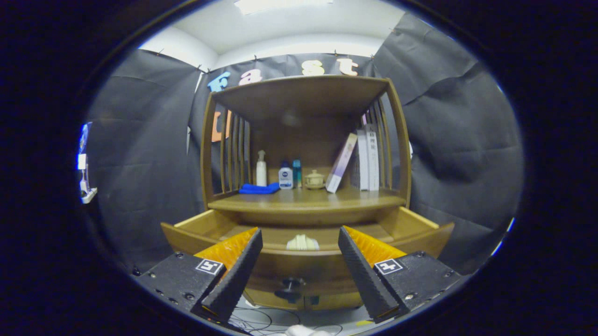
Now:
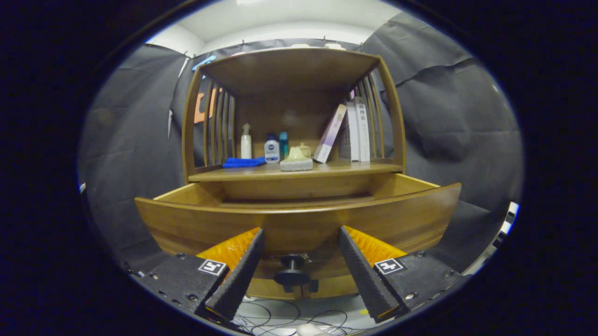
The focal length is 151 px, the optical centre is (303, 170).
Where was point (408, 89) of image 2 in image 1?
[420, 107]
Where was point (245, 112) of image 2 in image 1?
[259, 136]
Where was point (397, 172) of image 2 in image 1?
[401, 205]
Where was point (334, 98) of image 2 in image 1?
[346, 123]
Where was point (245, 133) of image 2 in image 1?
[261, 160]
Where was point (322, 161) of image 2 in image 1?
[332, 191]
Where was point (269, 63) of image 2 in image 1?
[279, 92]
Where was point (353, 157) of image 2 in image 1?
[362, 187]
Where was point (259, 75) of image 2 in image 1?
[271, 103]
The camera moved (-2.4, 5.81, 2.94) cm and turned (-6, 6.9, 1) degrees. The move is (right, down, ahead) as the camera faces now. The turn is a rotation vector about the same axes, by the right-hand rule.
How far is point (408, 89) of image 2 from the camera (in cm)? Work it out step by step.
Same point in image 1: (420, 107)
Lens distortion: too large to triangulate
Estimated depth: about 62.7 cm
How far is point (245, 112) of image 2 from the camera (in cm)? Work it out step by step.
Same point in image 1: (259, 136)
Lens distortion: too large to triangulate
Estimated depth: about 60.9 cm
